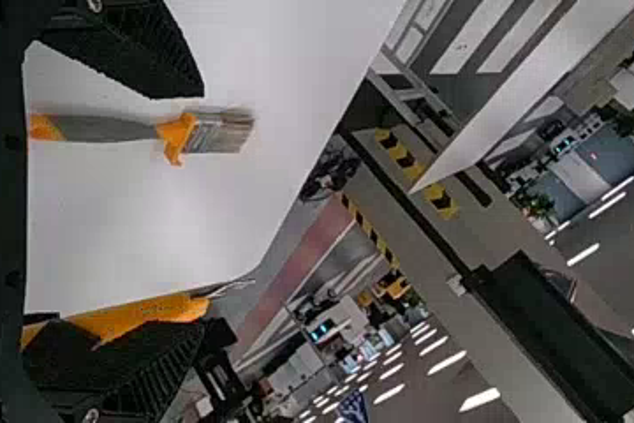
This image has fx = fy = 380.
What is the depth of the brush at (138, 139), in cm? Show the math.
Physical size ≈ 17.8 cm
Edges: (69, 141), (247, 136)
Apparent size = √((247 − 69)² + (141 − 136)²) = 178 px
Distance from the camera = focal length × physical size / apparent size = 380 × 17.8 / 178 = 38.0 cm
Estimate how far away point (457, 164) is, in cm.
147.7
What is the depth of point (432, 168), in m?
1.29
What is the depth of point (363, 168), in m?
2.88
